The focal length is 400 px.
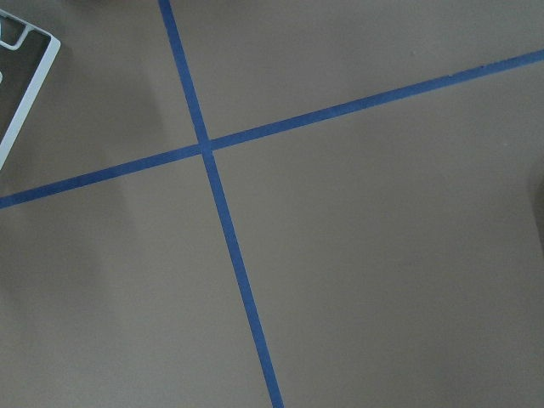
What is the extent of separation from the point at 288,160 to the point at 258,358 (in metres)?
0.183

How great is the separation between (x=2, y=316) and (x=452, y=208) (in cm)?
42.1

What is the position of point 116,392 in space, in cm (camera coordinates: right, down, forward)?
(-14.2, 16.9, 35.8)

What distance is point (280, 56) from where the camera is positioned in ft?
1.176

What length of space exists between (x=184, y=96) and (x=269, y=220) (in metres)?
0.136

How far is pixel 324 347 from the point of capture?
364 millimetres

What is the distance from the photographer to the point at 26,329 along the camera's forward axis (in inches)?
13.97

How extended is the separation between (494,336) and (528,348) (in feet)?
0.115

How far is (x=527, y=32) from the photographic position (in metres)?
0.364

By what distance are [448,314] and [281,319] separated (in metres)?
0.155

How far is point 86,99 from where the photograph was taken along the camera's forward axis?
0.354 metres

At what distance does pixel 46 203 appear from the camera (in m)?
0.354

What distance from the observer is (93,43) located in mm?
353

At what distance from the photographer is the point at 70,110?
353 mm

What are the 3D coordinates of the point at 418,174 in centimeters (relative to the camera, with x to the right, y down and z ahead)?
(13.4, -2.9, 36.4)

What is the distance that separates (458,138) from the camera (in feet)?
1.195

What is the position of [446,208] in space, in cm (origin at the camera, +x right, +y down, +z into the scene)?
(16.1, 0.2, 36.5)

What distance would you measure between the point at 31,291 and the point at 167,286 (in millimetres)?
122
